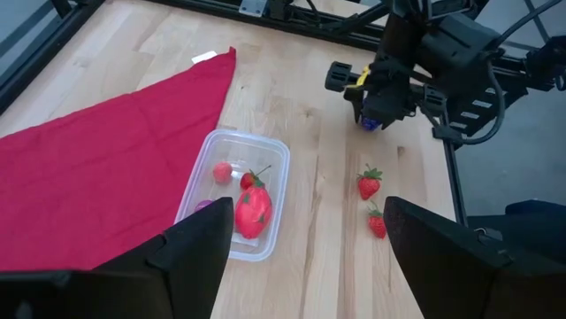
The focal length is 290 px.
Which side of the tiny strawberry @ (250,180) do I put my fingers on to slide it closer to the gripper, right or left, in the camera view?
left
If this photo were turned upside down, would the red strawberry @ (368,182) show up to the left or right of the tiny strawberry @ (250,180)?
left
